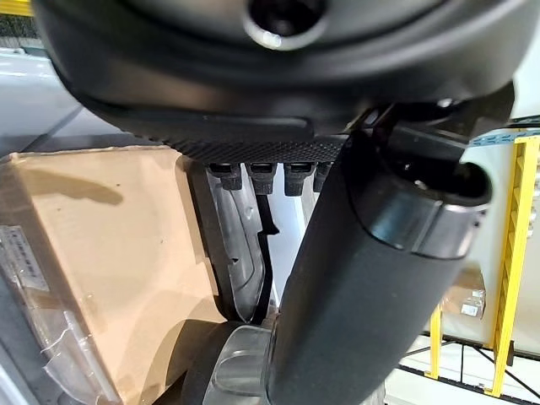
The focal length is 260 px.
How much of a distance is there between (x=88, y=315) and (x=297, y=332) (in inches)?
11.13

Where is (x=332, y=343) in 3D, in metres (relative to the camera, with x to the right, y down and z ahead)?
(0.012, 0.032, 0.064)

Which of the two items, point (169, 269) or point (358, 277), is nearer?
point (358, 277)

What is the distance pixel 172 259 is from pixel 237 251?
0.09m

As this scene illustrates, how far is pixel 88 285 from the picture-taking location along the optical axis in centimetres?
25.6

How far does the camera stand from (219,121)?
0.06 metres

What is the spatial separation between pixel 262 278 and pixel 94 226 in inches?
9.98

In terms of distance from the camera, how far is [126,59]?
1.76 inches

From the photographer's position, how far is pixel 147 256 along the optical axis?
0.30 metres

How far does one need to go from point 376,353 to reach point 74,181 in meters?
0.30

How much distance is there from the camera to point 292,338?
6.8 cm

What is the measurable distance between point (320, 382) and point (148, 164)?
0.31 m

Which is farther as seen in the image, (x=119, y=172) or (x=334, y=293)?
(x=119, y=172)

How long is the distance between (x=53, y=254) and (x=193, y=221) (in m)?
0.15

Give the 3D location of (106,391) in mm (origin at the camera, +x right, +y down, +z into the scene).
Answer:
(-192, 194, 278)

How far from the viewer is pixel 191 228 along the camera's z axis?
356 mm

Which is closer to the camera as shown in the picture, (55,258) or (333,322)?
(333,322)

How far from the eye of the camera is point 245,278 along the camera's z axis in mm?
397

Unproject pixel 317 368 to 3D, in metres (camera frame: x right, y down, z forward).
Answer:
(0.009, 0.041, 0.068)

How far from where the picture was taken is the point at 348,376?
6.7 centimetres

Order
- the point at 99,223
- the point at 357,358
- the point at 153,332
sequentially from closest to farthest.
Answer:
the point at 357,358 → the point at 99,223 → the point at 153,332

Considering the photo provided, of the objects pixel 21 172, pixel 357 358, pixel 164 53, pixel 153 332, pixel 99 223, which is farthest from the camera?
pixel 153 332

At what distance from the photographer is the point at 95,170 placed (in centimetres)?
26.1
